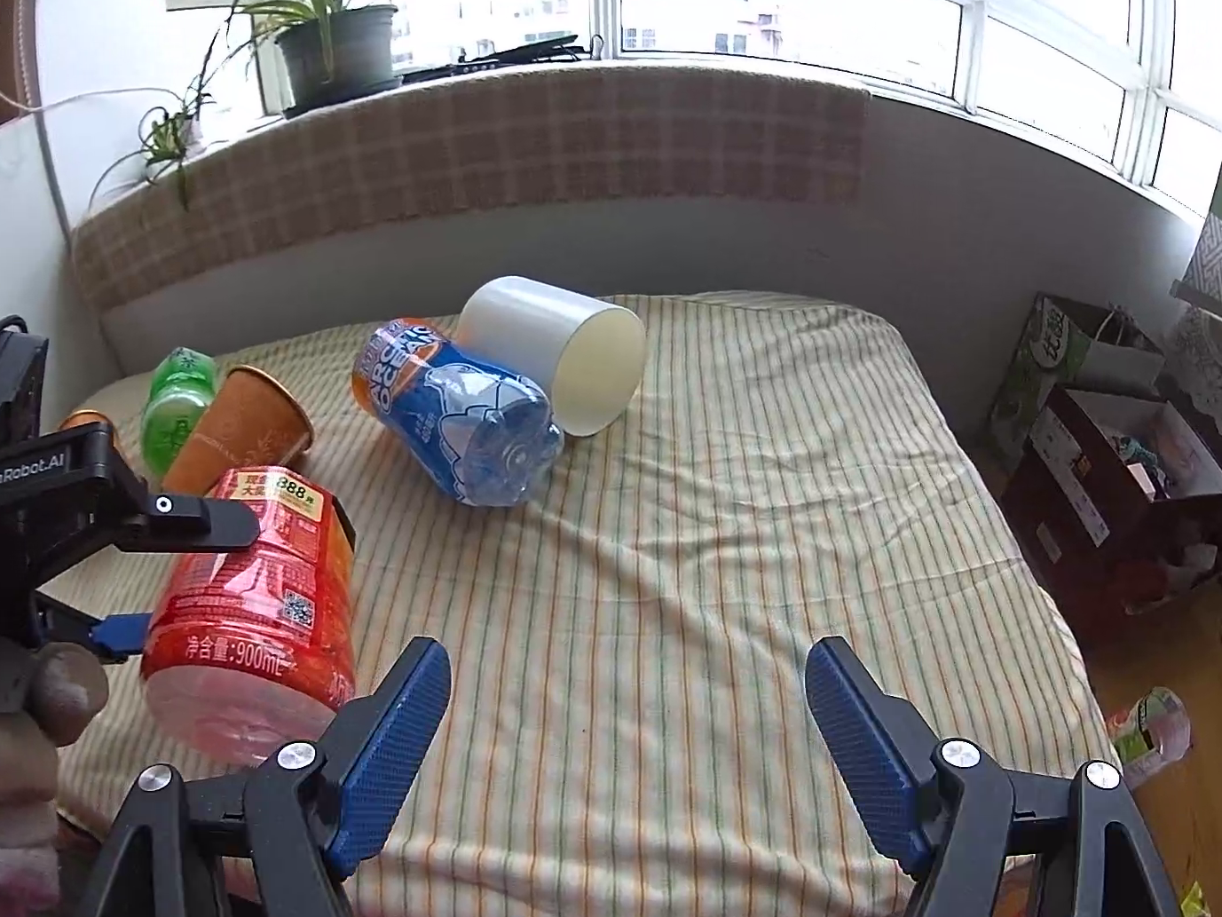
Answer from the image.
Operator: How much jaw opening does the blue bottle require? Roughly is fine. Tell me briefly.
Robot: The width of the blue bottle is 6 centimetres.
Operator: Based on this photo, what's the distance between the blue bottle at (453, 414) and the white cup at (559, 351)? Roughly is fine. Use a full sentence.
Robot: The actual distance between the blue bottle and the white cup is close to 6 centimetres.
